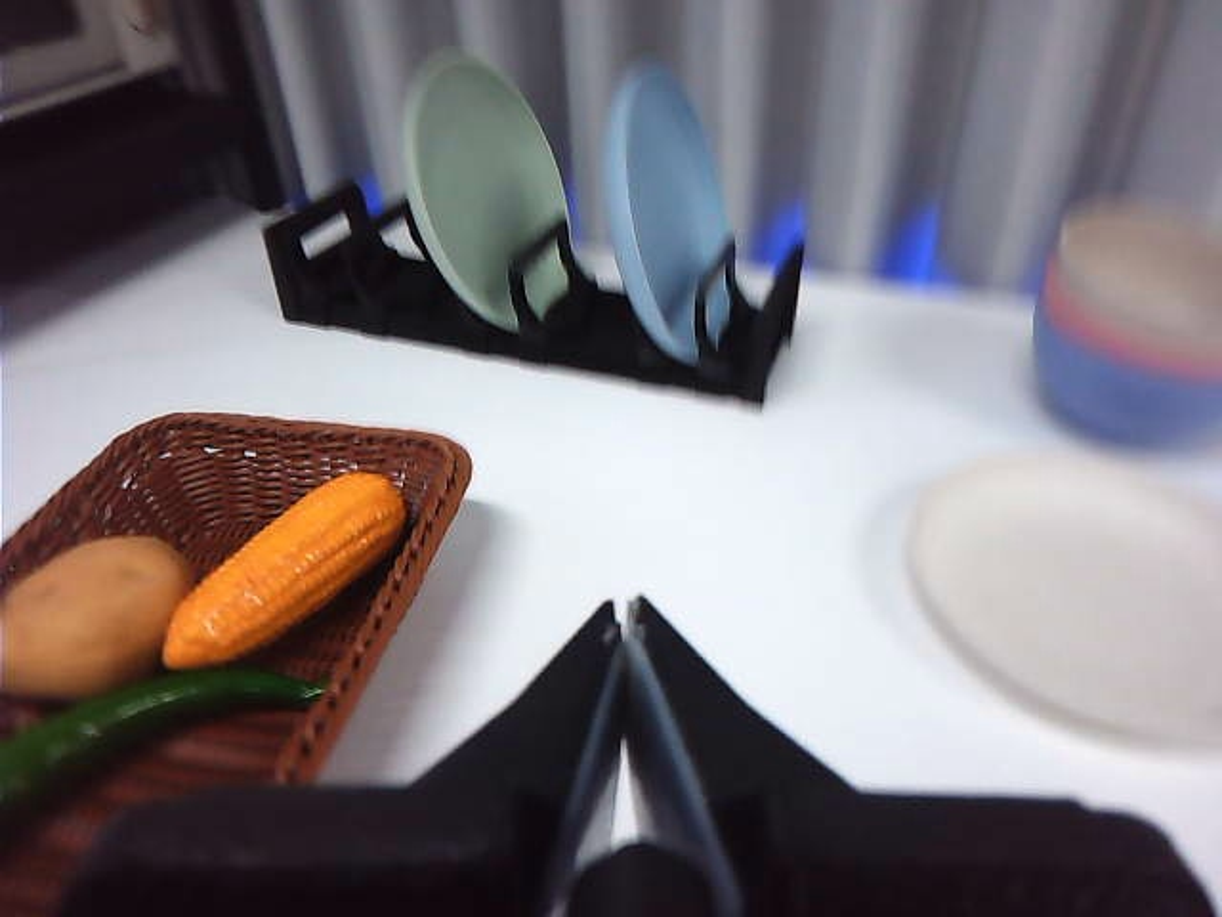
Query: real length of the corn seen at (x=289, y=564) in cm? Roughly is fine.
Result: 13cm
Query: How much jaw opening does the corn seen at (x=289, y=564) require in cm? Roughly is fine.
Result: 4cm
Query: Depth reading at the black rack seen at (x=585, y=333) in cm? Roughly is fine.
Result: 64cm
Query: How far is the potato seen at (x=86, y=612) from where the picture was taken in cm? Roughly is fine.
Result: 34cm
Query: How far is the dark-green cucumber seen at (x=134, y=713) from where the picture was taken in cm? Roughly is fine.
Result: 34cm
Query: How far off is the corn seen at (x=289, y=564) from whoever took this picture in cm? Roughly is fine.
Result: 38cm
